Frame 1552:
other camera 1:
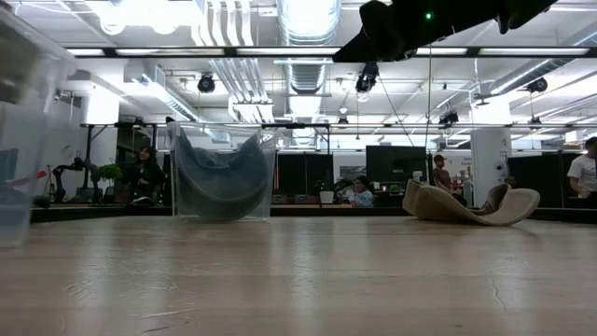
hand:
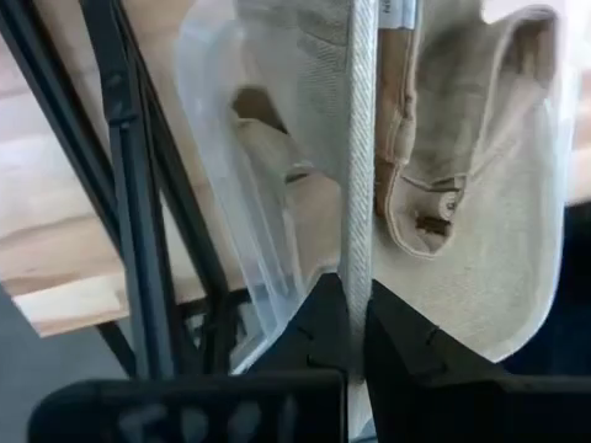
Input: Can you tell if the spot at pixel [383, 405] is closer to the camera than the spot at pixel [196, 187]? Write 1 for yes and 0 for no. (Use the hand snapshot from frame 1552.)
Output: 1
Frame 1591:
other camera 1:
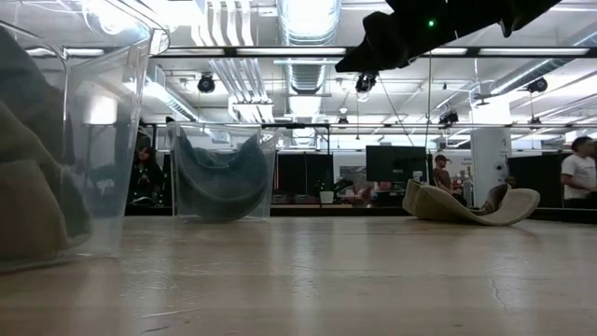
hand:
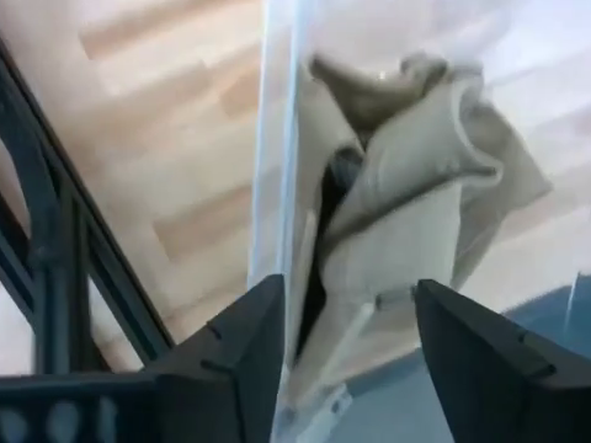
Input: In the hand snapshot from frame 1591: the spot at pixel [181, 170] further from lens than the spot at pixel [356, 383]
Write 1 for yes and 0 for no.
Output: 0
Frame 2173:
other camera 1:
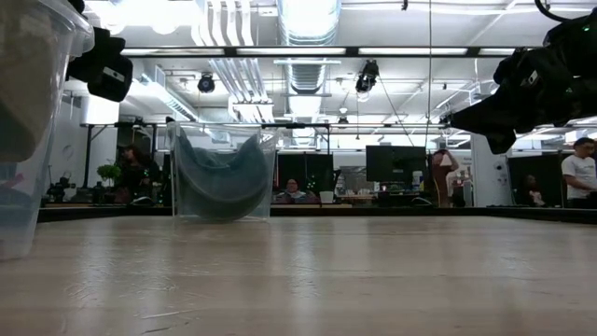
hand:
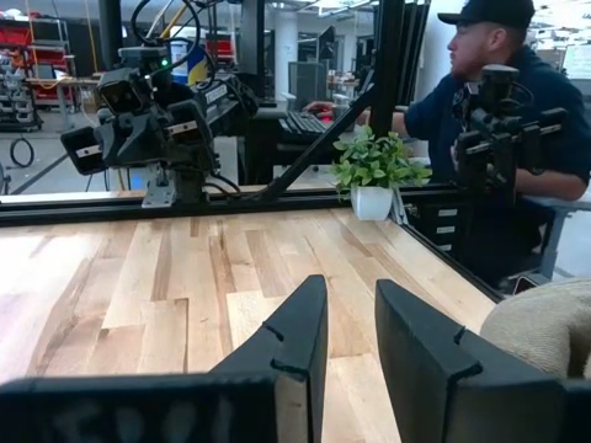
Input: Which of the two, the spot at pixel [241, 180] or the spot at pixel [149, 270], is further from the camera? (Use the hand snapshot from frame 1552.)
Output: the spot at pixel [241, 180]
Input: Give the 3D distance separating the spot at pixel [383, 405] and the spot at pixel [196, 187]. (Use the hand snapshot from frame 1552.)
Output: about 30.3 cm
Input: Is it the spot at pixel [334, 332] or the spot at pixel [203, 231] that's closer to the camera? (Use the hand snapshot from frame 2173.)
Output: the spot at pixel [334, 332]
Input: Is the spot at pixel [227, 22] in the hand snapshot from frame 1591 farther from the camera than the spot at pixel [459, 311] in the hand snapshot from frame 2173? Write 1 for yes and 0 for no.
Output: 0
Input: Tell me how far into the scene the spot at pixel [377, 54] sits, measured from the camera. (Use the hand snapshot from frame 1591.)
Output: about 27.9 cm
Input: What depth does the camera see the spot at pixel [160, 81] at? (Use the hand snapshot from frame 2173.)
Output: about 49.5 cm
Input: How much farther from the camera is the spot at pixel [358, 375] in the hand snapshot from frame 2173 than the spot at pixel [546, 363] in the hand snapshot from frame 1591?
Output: 25.2 cm
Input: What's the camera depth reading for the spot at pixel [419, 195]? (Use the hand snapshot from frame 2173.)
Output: about 63.9 cm
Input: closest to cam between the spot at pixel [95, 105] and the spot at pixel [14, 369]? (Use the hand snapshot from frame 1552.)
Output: the spot at pixel [95, 105]
